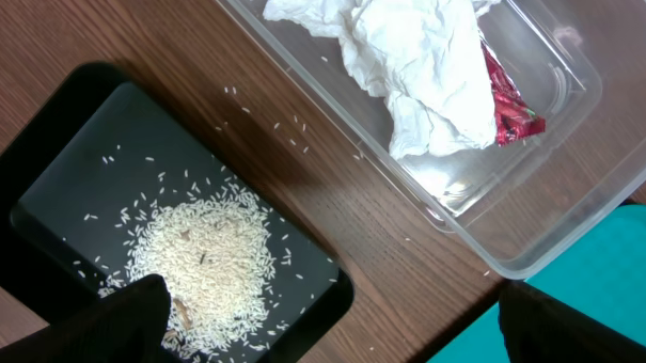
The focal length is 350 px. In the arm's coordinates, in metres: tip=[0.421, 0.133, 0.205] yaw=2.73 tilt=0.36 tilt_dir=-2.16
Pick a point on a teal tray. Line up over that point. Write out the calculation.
Teal tray: at (611, 277)
Going straight down, the gripper lands at: (319, 185)
Offset right in the image: about 0.277 m
Offset up in the image: about -0.087 m
Image right, in the arm's axes = (cos(yaw), sin(yaw)) = (cos(2.73), sin(2.73)) = (-0.916, 0.400)
Image up, in the arm's axes = (-sin(yaw), cos(yaw)) = (-0.400, -0.916)
Move = offset right * image right + offset up * image up = 0.277 * (-0.916, 0.400) + (-0.087) * (-0.400, -0.916) = (-0.219, 0.190) m
New position = tip + move = (0.421, 0.133) + (-0.219, 0.190) = (0.202, 0.323) m
Distance to move = sqrt((-0.219)^2 + 0.190^2) = 0.290 m
Lined up before moving (within 0.02 m)? 0.290 >= 0.02, so no
